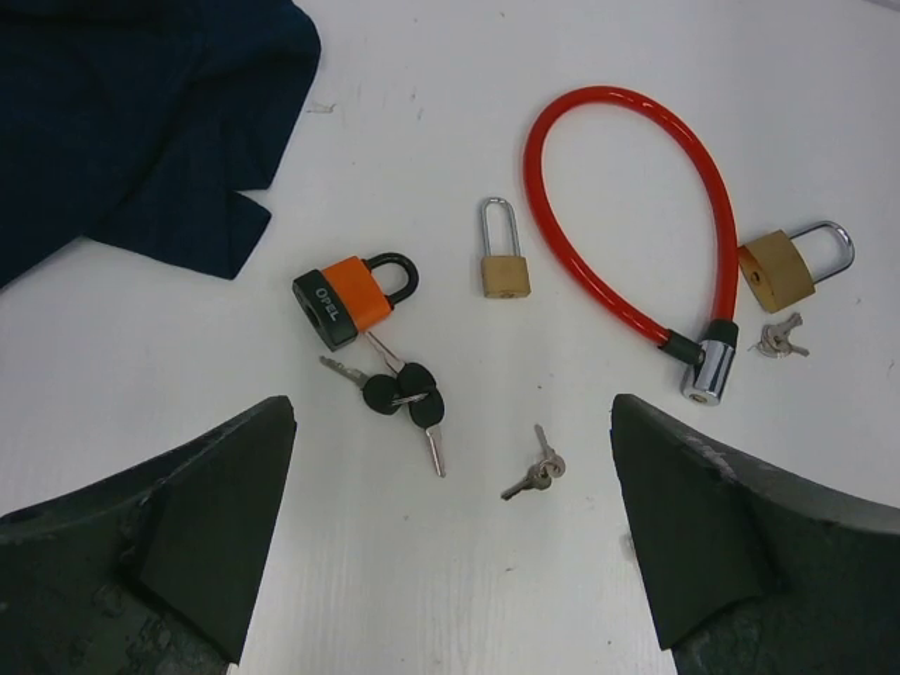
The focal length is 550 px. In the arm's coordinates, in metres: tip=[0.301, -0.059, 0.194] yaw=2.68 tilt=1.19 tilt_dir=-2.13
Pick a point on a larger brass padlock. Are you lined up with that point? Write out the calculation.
Larger brass padlock: at (788, 266)
Going straight down, the gripper lands at: (373, 460)
Gap right in the picture ~ 0.304 m
Gap up in the picture ~ 0.147 m
Picture right, in the arm's axes = (cos(yaw), sin(yaw)) = (cos(2.68), sin(2.68)) = (-0.895, 0.445)
Picture up, in the arm's axes = (-sin(yaw), cos(yaw)) = (-0.445, -0.895)
Move = gap right * picture right + gap up * picture up = 0.304 * (-0.895, 0.445) + 0.147 * (-0.445, -0.895) = (-0.337, 0.004) m
Goal = tip + move = (0.301, -0.059) + (-0.337, 0.004) = (-0.036, -0.055) m
Distance to move = sqrt((-0.337)**2 + 0.004**2) = 0.337 m
Lined up (within 0.02 m)? 0.337 >= 0.02, so no
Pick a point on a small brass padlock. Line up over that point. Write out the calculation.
Small brass padlock: at (505, 269)
Going straight down, the gripper lands at: (373, 460)
Gap right in the picture ~ 0.078 m
Gap up in the picture ~ 0.121 m
Picture right, in the arm's axes = (cos(yaw), sin(yaw)) = (cos(2.68), sin(2.68)) = (-0.895, 0.445)
Picture up, in the arm's axes = (-sin(yaw), cos(yaw)) = (-0.445, -0.895)
Move = gap right * picture right + gap up * picture up = 0.078 * (-0.895, 0.445) + 0.121 * (-0.445, -0.895) = (-0.124, -0.074) m
Goal = tip + move = (0.301, -0.059) + (-0.124, -0.074) = (0.177, -0.133) m
Distance to move = sqrt((-0.124)**2 + (-0.074)**2) = 0.144 m
Already lined up (within 0.02 m)? 0.144 >= 0.02, so no
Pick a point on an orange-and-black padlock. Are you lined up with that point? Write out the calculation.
Orange-and-black padlock: at (353, 296)
Going straight down, the gripper lands at: (373, 460)
Gap right in the picture ~ -0.018 m
Gap up in the picture ~ 0.090 m
Picture right, in the arm's axes = (cos(yaw), sin(yaw)) = (cos(2.68), sin(2.68)) = (-0.895, 0.445)
Picture up, in the arm's axes = (-sin(yaw), cos(yaw)) = (-0.445, -0.895)
Move = gap right * picture right + gap up * picture up = -0.018 * (-0.895, 0.445) + 0.090 * (-0.445, -0.895) = (-0.024, -0.089) m
Goal = tip + move = (0.301, -0.059) + (-0.024, -0.089) = (0.277, -0.148) m
Distance to move = sqrt((-0.024)**2 + (-0.089)**2) = 0.092 m
Lined up (within 0.02 m)? 0.092 >= 0.02, so no
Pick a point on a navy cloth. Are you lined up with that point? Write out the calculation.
Navy cloth: at (128, 114)
Going straight down, the gripper lands at: (373, 460)
Gap right in the picture ~ -0.147 m
Gap up in the picture ~ 0.181 m
Picture right, in the arm's axes = (cos(yaw), sin(yaw)) = (cos(2.68), sin(2.68)) = (-0.895, 0.445)
Picture up, in the arm's axes = (-sin(yaw), cos(yaw)) = (-0.445, -0.895)
Move = gap right * picture right + gap up * picture up = -0.147 * (-0.895, 0.445) + 0.181 * (-0.445, -0.895) = (0.051, -0.227) m
Goal = tip + move = (0.301, -0.059) + (0.051, -0.227) = (0.352, -0.286) m
Distance to move = sqrt(0.051**2 + (-0.227)**2) = 0.233 m
Lined up (within 0.02 m)? 0.233 >= 0.02, so no
